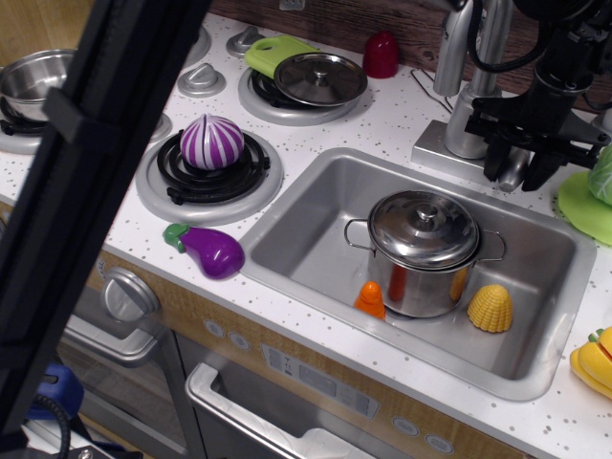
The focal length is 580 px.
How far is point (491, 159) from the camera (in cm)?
47.0
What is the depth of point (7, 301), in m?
0.167
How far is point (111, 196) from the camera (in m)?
0.167
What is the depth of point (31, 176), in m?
0.166
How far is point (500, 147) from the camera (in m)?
0.458
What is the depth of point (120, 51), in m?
0.147
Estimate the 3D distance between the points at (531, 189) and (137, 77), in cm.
40.1
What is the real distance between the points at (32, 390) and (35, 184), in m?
0.069
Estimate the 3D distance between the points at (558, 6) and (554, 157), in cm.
17.7
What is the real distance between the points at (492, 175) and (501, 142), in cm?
3.7
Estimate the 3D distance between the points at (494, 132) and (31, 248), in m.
0.376
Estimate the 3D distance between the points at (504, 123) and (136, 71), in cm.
36.5
